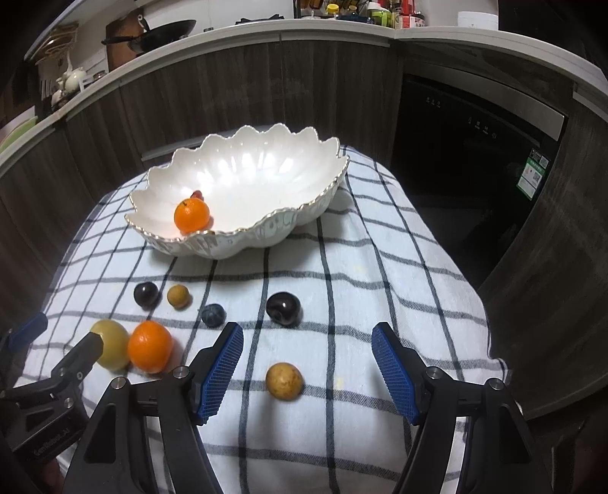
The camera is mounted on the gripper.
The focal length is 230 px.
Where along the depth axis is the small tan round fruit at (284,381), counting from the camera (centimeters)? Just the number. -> 14.0
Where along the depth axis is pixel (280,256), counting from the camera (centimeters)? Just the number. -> 24.3
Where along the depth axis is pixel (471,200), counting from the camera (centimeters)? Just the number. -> 43.6
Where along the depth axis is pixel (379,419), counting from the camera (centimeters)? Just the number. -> 13.1
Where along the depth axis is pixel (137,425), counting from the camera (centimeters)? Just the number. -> 5.0
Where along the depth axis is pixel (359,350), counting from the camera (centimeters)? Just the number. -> 17.0
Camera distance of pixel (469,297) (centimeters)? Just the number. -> 18.8
